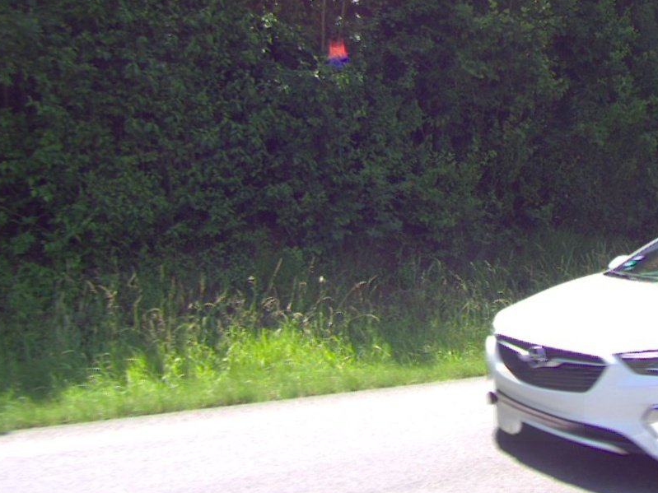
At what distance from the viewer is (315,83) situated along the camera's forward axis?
11022 millimetres

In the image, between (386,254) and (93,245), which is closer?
(93,245)

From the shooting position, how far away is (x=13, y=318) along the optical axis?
8.94 meters

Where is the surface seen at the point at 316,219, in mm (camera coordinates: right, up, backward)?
(-180, 399, -12108)

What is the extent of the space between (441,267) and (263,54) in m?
4.09

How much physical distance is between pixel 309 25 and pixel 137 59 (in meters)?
2.63

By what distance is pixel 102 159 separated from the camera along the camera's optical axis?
403 inches

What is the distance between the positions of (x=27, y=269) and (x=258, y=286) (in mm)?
2862

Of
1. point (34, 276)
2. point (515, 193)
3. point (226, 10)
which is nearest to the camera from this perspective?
point (34, 276)

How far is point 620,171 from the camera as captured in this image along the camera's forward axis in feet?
47.2

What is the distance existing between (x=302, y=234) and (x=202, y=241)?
148 centimetres

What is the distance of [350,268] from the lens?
38.6ft

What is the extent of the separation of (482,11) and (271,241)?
474cm

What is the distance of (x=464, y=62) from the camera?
1207 centimetres

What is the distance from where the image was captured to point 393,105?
12.5m

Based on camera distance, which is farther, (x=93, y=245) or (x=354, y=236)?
(x=354, y=236)

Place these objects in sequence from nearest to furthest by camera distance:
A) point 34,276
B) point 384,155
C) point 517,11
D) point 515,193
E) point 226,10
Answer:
point 34,276, point 226,10, point 384,155, point 517,11, point 515,193

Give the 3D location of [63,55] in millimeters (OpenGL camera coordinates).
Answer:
(-3059, 2115, -9325)

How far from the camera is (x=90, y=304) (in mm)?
9443

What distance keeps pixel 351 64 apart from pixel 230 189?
247 centimetres

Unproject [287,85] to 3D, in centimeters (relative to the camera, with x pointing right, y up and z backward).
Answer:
(-55, 209, -1081)

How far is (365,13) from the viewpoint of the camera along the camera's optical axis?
460 inches
